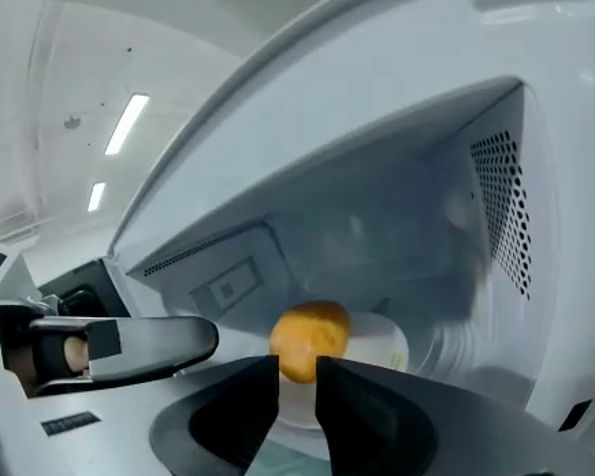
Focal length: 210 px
Operator: If you measured straight from point (215, 168) to point (301, 216) with a ruler, what would you get?
(A) 18.3 centimeters (B) 28.9 centimeters
Robot: (B)
Operator: distance from camera to point (301, 216)?
(A) 35.7 centimeters (B) 61.3 centimeters
Robot: (A)
Operator: Point (199, 309) from point (287, 78), distance?
(A) 28.7 centimeters (B) 16.3 centimeters (C) 5.2 centimeters (D) 9.2 centimeters
Robot: (A)
Operator: If I'm looking through this camera, how far away is point (287, 78)?
(A) 2.3 centimeters (B) 4.9 centimeters
Robot: (B)
